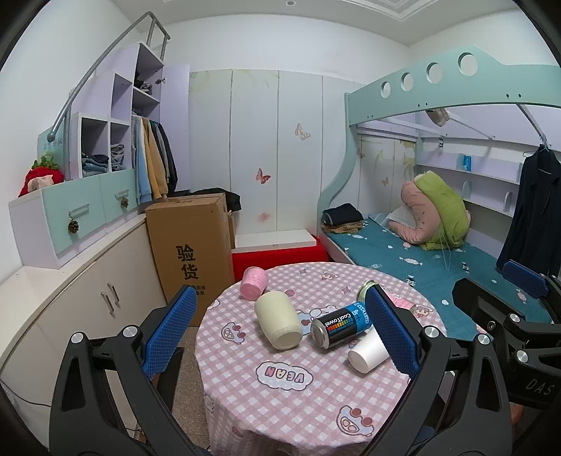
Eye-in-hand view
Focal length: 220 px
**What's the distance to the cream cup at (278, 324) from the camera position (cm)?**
35.2 cm.

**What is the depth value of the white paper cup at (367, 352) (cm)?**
28.5 cm.

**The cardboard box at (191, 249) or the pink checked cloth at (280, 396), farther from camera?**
The cardboard box.

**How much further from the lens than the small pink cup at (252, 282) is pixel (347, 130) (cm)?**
124.3 cm.

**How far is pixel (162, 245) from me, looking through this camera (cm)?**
108.3 cm.

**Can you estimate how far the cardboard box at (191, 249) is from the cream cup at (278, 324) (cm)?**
91.2 cm.

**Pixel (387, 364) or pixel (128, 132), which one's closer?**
Pixel (387, 364).

